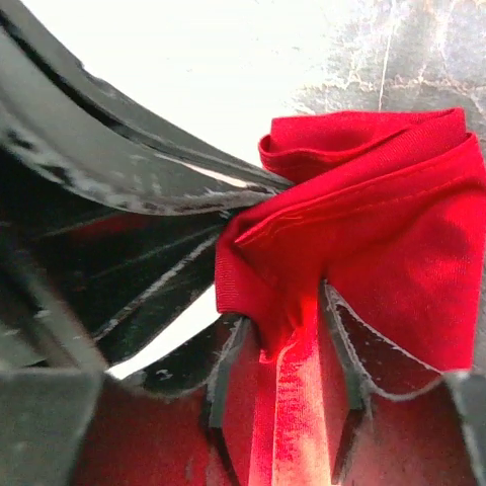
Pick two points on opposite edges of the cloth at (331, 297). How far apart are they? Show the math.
Physical span: about 7.6 cm
Edge pixels: (217, 297), (478, 297)
Apparent span = 478 - 217 = 261 px
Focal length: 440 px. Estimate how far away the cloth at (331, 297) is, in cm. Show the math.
Depth = focal length * physical span / apparent span = 440 * 7.6 / 261 = 12.8 cm
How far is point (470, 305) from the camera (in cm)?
12.9
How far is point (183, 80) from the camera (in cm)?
20.7
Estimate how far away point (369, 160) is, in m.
0.124
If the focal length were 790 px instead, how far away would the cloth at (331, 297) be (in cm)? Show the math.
Depth = focal length * physical span / apparent span = 790 * 7.6 / 261 = 23.0 cm
